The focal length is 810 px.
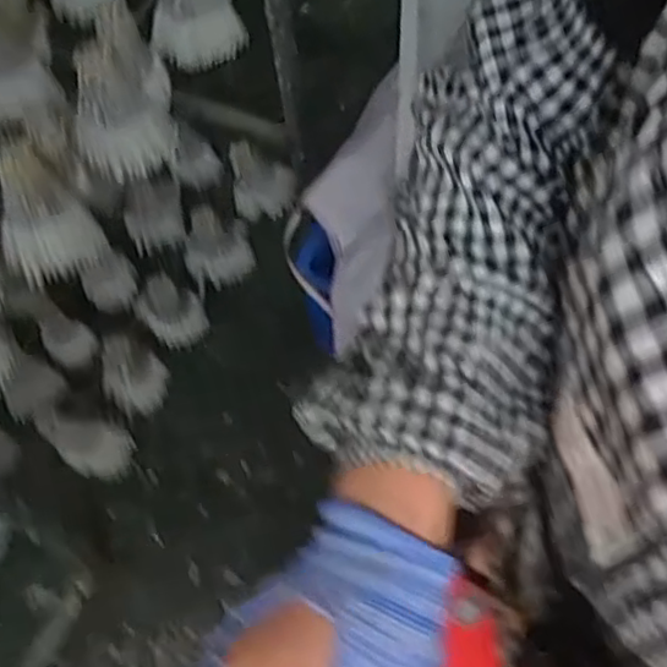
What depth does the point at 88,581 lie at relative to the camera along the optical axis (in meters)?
1.297

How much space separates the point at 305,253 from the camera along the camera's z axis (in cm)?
107.3

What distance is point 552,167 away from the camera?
1.256 ft

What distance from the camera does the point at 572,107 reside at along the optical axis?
36.4 cm

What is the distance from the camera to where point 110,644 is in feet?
4.204

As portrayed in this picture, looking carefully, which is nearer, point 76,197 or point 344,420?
point 344,420

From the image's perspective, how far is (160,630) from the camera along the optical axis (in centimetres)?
131.3

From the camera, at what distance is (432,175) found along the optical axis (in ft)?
1.303

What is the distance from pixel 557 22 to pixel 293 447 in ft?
3.738

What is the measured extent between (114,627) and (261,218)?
0.709 meters

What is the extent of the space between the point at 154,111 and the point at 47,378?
0.460 metres

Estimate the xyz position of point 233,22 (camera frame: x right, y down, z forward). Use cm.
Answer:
(-12.7, -38.9, 105.2)

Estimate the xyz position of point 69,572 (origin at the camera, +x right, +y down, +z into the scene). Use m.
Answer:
(-0.429, 0.388, 1.297)

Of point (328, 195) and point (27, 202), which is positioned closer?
point (27, 202)

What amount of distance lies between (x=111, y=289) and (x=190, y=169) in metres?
0.234

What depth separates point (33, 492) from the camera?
1.272 metres

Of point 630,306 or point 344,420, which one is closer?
point 630,306

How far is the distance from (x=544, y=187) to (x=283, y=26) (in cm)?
85.1

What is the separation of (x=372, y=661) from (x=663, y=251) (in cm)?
17.9

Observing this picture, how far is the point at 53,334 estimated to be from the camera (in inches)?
48.86

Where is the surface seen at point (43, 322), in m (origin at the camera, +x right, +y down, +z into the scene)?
(-0.444, -0.015, 1.247)

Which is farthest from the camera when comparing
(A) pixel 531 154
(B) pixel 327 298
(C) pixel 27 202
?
(B) pixel 327 298

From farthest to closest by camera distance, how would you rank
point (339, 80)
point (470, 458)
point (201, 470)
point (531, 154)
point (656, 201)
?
point (339, 80) > point (201, 470) > point (531, 154) > point (470, 458) > point (656, 201)
